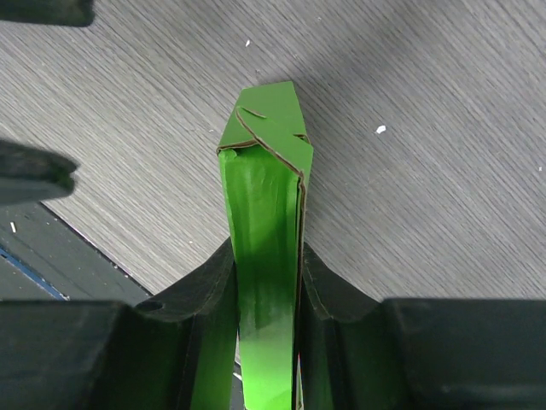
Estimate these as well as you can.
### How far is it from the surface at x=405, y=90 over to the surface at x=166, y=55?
About 12.4 cm

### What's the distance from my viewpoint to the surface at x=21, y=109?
About 20.2 cm

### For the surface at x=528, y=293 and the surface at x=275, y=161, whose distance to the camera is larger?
The surface at x=528, y=293

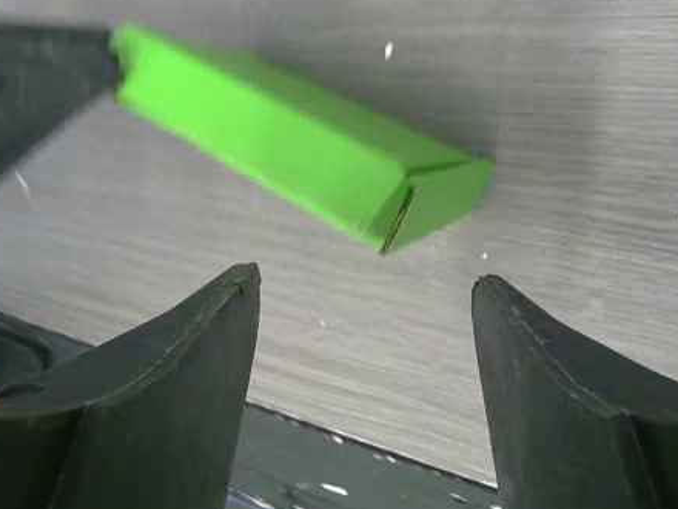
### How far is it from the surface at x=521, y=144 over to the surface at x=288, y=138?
About 10.0 cm

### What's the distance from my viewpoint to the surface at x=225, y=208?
About 32.1 cm

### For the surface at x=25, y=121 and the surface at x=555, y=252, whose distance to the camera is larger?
The surface at x=555, y=252

